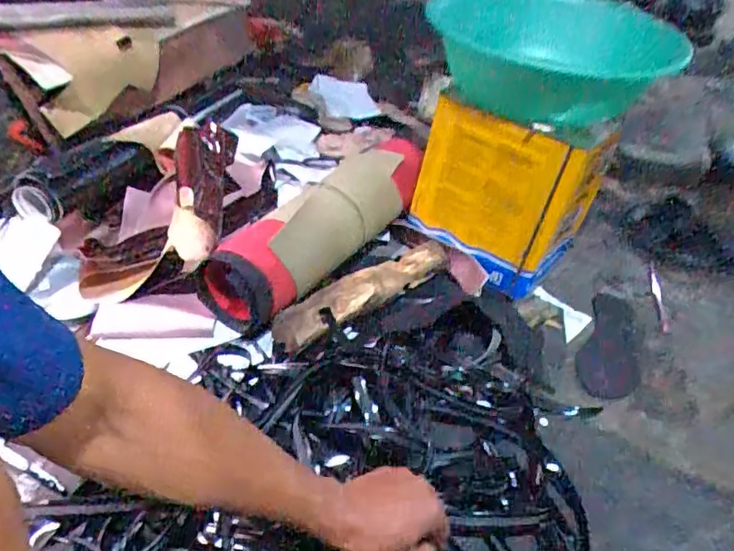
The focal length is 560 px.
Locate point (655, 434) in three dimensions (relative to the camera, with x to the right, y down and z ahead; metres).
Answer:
(0.389, 0.215, 0.759)

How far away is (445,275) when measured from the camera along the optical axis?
88.1cm

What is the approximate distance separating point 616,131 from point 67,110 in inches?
34.16

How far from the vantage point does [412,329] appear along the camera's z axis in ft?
2.607

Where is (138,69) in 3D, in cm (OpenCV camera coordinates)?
(-42.0, -37.9, 103.1)

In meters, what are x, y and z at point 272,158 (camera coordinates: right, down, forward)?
(-0.168, -0.208, 1.003)

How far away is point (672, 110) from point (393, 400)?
64.9 centimetres

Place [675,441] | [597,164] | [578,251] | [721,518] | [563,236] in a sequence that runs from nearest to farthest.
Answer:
[721,518] < [675,441] < [597,164] < [563,236] < [578,251]

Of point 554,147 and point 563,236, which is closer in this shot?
point 554,147

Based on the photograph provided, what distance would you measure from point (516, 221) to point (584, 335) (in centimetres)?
22.8

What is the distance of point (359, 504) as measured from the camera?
1.563ft

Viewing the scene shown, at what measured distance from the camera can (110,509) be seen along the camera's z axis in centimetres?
50.5

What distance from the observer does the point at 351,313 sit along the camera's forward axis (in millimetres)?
769

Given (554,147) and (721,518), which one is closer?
(721,518)

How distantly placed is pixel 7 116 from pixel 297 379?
60.2 cm

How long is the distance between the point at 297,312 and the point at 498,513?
0.354 meters

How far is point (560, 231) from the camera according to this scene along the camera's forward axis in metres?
0.928

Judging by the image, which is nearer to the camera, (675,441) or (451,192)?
(675,441)

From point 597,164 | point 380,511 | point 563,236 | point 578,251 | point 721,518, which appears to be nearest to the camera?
point 380,511

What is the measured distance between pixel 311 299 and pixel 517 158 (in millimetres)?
372

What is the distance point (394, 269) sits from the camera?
843 millimetres

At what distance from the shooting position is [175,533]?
50.5cm

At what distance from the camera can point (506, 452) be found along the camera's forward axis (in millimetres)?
647
